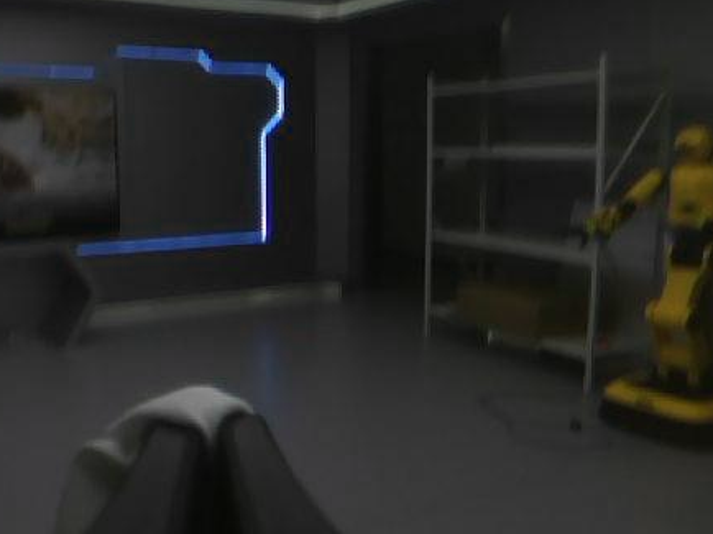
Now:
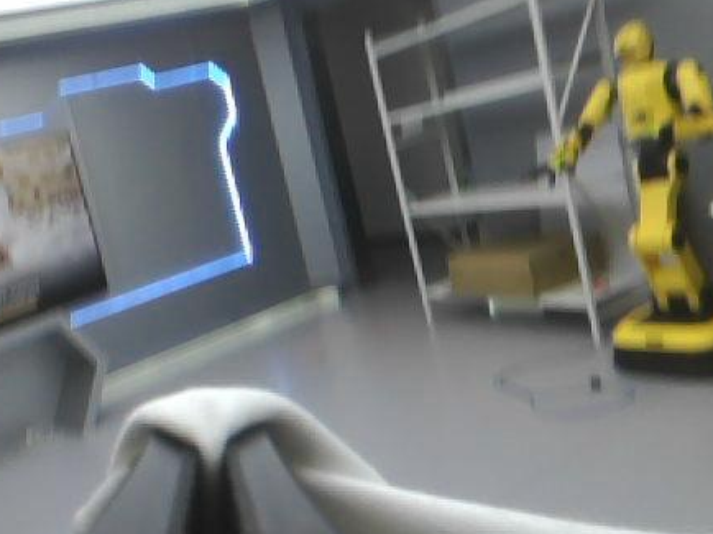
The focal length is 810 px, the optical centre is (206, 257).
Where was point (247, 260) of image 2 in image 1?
[260, 239]
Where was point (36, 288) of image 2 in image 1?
[50, 214]
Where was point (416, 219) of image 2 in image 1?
[436, 243]
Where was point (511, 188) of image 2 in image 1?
[541, 235]
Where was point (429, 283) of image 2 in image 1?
[434, 301]
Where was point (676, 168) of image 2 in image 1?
[709, 260]
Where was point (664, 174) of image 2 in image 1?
[696, 263]
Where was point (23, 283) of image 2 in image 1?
[38, 207]
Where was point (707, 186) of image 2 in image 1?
out of view
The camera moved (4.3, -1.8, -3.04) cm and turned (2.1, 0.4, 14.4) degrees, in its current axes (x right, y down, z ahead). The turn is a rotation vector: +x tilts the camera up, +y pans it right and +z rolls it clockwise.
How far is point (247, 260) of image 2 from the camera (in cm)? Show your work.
Match in image 1: (260, 239)
Lens distortion: small
Corrected for the turn = (260, 239) rotated by (-2.1, -0.4, -14.4) degrees = (252, 256)
Parallax in x = 252 - 247 = 5 px, too small to triangulate
Depth: about 536.7 cm
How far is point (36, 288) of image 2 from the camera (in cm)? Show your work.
Match in image 1: (50, 214)
Lens distortion: small
Corrected for the turn = (50, 214) rotated by (-2.1, -0.4, -14.4) degrees = (42, 284)
Parallax in x = 42 - 36 = 6 px, too small to triangulate
Depth: about 452.6 cm
